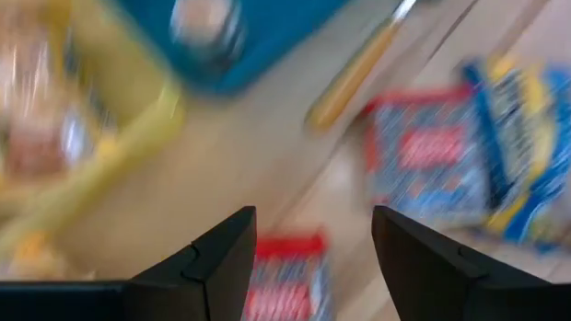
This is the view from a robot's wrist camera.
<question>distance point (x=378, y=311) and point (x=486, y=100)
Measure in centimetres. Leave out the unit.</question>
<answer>16.9</answer>
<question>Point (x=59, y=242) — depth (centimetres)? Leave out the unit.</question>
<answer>21.1</answer>
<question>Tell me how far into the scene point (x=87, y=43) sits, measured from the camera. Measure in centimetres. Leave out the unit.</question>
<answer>20.0</answer>
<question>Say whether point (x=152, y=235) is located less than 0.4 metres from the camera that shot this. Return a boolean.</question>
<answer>True</answer>
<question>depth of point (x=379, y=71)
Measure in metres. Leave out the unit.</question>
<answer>0.227</answer>
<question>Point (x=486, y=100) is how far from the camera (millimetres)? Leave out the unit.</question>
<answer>205</answer>
